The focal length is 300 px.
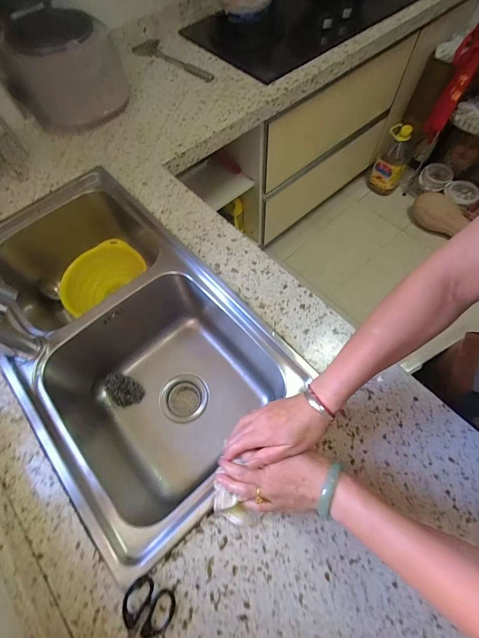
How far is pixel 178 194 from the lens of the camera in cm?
68.7

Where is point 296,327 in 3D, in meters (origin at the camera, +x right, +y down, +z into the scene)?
(0.103, 0.015, 0.536)

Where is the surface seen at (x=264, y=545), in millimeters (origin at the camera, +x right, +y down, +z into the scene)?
(33, 306, 403)

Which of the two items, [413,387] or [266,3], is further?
[266,3]

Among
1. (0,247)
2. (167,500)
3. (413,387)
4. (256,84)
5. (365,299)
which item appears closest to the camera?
(413,387)

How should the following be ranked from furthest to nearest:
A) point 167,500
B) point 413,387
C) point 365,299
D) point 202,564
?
point 365,299, point 167,500, point 413,387, point 202,564

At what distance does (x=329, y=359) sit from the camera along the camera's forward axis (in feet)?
1.662

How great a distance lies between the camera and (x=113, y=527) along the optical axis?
42.7cm

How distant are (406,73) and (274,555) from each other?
5.704ft

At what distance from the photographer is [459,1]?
1.126 m

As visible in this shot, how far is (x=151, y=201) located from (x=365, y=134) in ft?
4.353

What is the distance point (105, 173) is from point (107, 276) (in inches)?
9.79

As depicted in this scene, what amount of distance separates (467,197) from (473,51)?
0.618 metres

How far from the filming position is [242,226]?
1.418m

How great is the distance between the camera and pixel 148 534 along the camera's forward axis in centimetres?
42.7

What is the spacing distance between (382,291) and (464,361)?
3.481 ft

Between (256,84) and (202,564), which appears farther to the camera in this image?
(256,84)

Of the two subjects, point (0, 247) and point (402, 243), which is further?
point (402, 243)

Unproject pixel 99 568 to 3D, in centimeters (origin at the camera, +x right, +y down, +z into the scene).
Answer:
(-18.8, 33.5, 40.1)

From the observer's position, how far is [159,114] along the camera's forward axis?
0.815 m

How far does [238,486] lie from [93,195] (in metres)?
0.685

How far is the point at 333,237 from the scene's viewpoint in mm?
1563

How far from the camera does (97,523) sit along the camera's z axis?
1.399 ft
